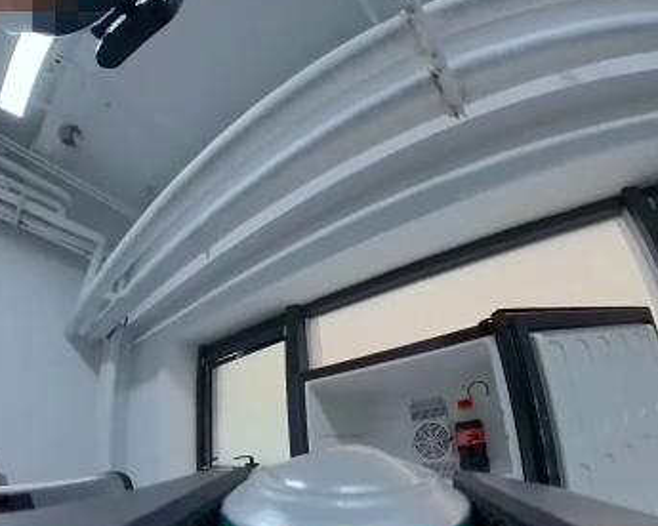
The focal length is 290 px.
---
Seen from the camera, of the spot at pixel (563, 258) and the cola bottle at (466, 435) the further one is the spot at pixel (563, 258).
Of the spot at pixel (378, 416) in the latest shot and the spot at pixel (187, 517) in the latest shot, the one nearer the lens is the spot at pixel (187, 517) in the latest shot.
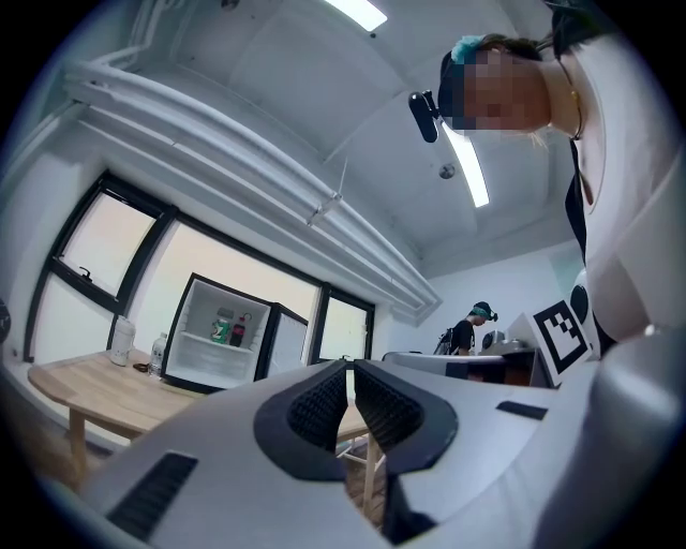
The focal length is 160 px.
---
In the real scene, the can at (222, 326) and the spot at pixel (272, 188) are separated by 0.932 m, point to point.
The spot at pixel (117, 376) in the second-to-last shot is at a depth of 1.898 m.
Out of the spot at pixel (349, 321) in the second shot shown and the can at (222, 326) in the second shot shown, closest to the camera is the can at (222, 326) in the second shot shown.
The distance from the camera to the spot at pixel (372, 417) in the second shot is 0.078 m.
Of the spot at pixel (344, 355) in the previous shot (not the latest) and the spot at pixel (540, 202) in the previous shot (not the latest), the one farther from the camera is the spot at pixel (344, 355) in the previous shot (not the latest).
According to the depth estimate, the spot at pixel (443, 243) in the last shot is 2.928 m from the camera.
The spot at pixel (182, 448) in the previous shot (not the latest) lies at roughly 1.489 m from the camera.
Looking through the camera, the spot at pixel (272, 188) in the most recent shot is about 1.002 m away.
